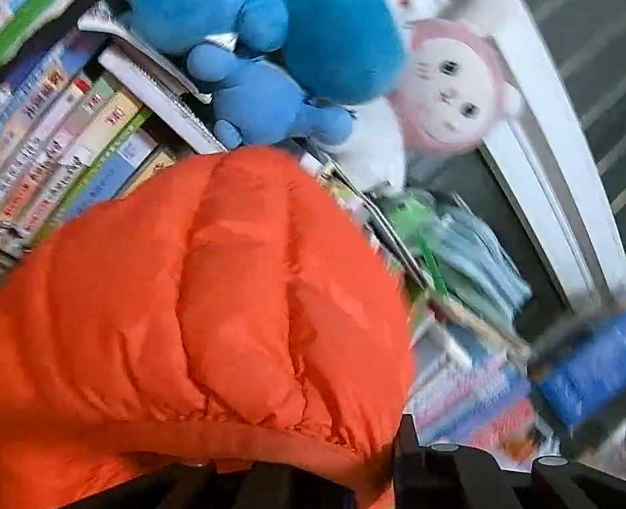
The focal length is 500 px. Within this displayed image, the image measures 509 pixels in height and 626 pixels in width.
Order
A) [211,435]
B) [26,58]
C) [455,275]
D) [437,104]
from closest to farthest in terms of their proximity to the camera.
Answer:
[211,435] < [26,58] < [437,104] < [455,275]

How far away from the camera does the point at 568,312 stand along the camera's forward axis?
0.86 metres

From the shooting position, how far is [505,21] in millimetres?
518

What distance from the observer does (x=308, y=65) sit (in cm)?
39.3

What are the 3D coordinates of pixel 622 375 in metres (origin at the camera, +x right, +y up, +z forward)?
(0.476, -0.180, 0.641)

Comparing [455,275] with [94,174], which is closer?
[94,174]

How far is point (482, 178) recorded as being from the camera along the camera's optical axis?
69.0 centimetres

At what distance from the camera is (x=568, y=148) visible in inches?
25.90

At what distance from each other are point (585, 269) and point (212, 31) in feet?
2.51

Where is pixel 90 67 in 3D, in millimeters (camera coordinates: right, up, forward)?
(-169, 141, 325)

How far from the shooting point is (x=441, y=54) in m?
0.48

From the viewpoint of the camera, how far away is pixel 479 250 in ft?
1.93

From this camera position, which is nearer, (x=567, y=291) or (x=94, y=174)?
(x=94, y=174)

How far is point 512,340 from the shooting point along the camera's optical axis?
2.090ft

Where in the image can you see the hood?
[197, 309]

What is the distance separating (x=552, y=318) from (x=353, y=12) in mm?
741

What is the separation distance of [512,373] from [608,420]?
0.27 metres

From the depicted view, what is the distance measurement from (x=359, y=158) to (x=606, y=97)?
1.973ft
